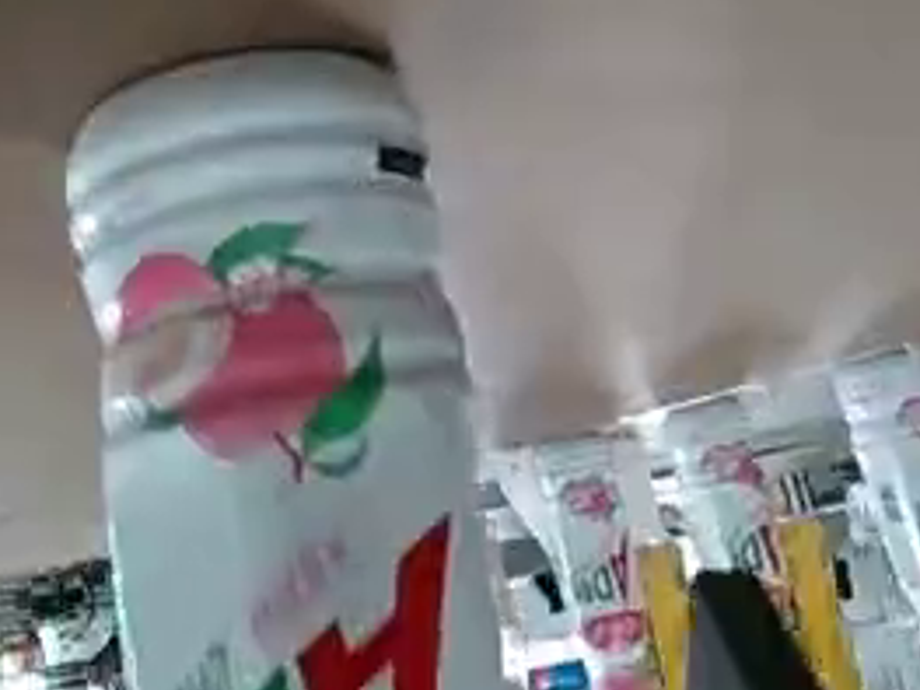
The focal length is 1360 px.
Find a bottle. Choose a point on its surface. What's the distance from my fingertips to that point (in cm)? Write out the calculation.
Where the fingertips would meet: at (294, 586), depth: about 15.6 cm
Bottle: at (295, 579), depth: about 19.7 cm
Forward = object depth - fingertip depth = 19.7 - 15.6 = 4.1 cm
Right of the fingertips: about -0.2 cm
Down from the fingertips: about 1.3 cm
Total distance = sqrt(forward^2 + right^2 + down^2) = sqrt(4.1^2 + (-0.2)^2 + 1.3^2) = 4.3 cm
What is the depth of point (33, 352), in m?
0.413
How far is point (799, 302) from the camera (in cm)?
61.6
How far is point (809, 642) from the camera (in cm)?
98.5
